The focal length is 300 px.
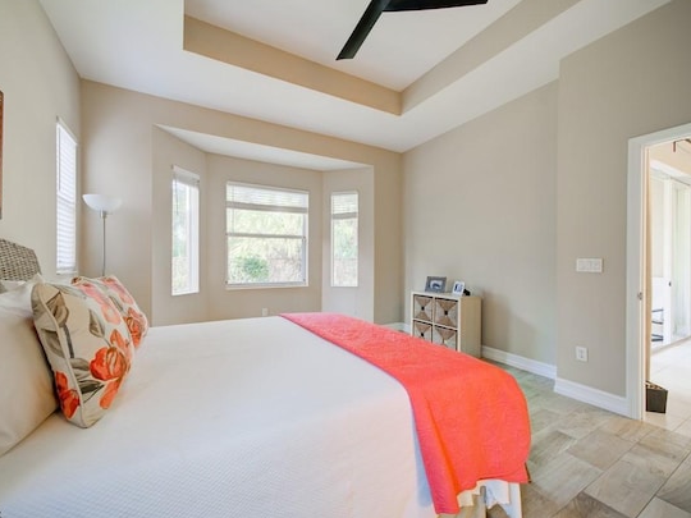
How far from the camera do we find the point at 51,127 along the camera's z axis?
1.95 metres

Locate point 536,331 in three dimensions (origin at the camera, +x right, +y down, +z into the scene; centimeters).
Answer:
(187, 73, 310)

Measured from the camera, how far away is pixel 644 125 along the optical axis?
87.4 inches

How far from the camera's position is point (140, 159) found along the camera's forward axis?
273 cm

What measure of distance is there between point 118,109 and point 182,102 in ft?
1.93

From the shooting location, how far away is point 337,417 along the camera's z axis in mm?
940

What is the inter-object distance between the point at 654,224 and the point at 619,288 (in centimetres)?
301

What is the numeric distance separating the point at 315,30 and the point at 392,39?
0.68 metres

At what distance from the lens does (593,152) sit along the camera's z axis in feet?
8.10

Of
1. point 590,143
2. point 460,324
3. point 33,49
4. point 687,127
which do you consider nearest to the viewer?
point 33,49

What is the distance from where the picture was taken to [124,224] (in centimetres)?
267

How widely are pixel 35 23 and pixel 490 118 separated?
156 inches

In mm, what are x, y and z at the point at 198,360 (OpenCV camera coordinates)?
(-710, 485, 1361)

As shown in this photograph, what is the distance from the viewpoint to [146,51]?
2218mm

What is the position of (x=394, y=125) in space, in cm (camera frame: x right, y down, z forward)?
(58, -165, 373)

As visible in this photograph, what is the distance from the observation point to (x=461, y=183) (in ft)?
12.5

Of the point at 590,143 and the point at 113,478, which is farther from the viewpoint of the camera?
the point at 590,143

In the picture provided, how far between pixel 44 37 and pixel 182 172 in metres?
1.54

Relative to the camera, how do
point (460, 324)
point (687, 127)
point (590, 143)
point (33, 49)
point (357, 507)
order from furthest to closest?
1. point (460, 324)
2. point (590, 143)
3. point (687, 127)
4. point (33, 49)
5. point (357, 507)

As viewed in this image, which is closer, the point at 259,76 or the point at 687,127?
the point at 687,127

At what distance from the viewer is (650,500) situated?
1.53 m

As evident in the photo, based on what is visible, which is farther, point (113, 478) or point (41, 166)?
point (41, 166)

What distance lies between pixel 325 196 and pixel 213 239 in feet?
5.96
